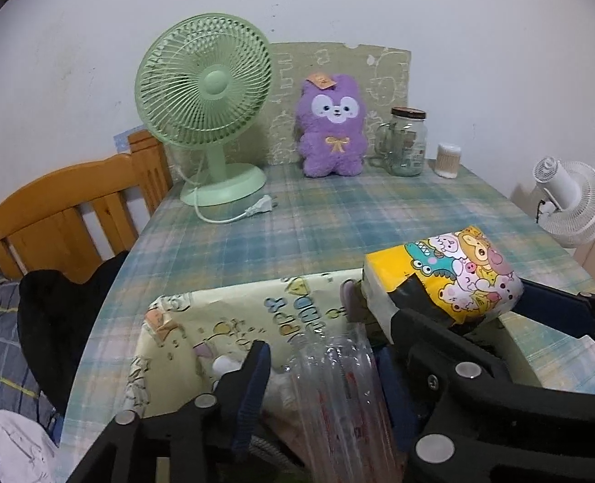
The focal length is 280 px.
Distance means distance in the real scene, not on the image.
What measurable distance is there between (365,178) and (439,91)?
0.317m

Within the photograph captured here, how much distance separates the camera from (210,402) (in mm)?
70

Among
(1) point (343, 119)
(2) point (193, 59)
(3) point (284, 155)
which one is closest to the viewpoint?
(2) point (193, 59)

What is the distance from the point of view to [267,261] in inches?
13.14

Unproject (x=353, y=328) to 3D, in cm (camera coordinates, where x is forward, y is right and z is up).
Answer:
(16.9, 3.5, -5.5)

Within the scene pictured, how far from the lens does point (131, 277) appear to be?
0.329 m

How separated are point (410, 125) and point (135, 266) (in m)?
0.536

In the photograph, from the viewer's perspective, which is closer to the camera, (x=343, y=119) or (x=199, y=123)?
(x=199, y=123)

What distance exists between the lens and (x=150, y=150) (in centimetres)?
52.6

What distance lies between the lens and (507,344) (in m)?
0.107

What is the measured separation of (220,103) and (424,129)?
38.7 centimetres

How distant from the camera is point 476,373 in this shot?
0.055 meters

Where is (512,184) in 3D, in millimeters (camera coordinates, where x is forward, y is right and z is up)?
(696, 679, 210)

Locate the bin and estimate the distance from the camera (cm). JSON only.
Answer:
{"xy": [168, 322], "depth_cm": 14.5}

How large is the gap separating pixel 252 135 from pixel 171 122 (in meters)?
0.262

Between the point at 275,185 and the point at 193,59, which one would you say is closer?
the point at 193,59

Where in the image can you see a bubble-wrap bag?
(343, 417)

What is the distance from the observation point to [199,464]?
0.046 m

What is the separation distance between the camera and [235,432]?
62mm
